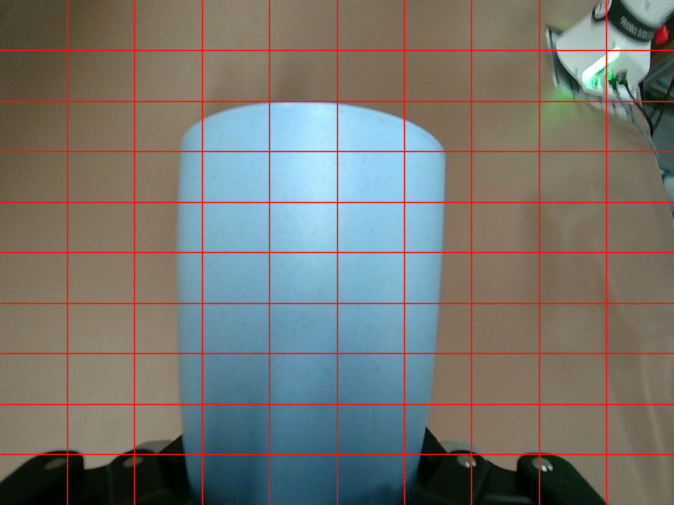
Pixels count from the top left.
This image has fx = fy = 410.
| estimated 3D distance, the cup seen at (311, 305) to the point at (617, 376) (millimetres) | 701 |
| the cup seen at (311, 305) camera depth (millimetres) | 82 |
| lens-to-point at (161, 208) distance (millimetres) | 487 |
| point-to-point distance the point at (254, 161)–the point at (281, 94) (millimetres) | 557 |
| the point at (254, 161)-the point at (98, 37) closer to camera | point at (254, 161) |
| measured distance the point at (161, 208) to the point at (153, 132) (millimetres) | 100 |
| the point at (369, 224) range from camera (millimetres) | 85 |
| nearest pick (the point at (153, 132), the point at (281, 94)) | point at (153, 132) |
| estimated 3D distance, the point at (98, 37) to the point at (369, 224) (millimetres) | 609 |
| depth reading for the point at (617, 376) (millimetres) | 612 |
